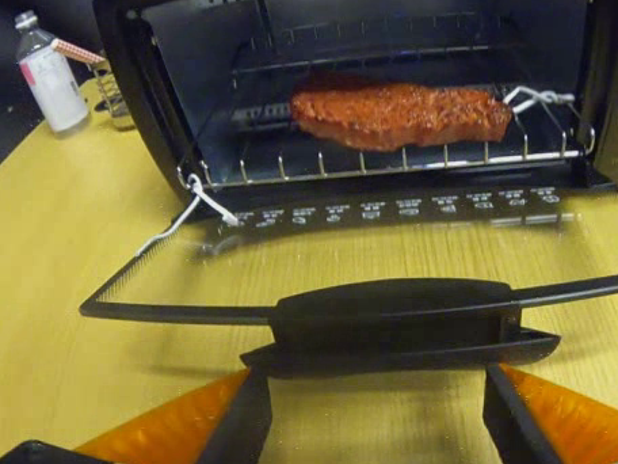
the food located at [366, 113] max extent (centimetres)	13
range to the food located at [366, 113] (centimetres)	25
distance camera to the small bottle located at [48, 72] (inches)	17
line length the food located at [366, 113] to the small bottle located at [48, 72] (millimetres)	464
